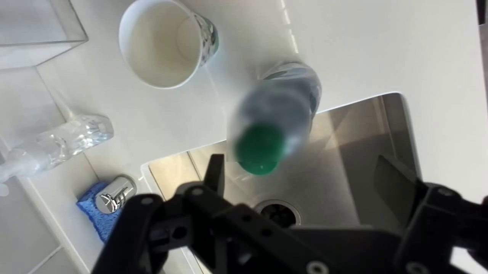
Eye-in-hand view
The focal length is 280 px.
1. Is the paper cup closest to the left or right edge of the photo?
(1) right
(2) left
2
2. To shrink the gap between the paper cup and the green lid, which way in the picture should the paper cup be slid, left or right?
(1) right
(2) left
1
3. Suppose the picture is spun 180°: on which side of the bottle at (58, 144) does the green lid land, left or right?
(1) left
(2) right
1
4. Taking the top-left corner as the origin, which would have the minimum y pixel coordinate, the paper cup or the bottle at (58, 144)?
(1) the paper cup
(2) the bottle
1
5. Pulling the blue sponge toward the side edge of the photo it's closest to: left or right?
(1) right
(2) left
2
6. If the blue sponge is the target, which direction of camera turn would correct the aim, left or right?
(1) right
(2) left
2
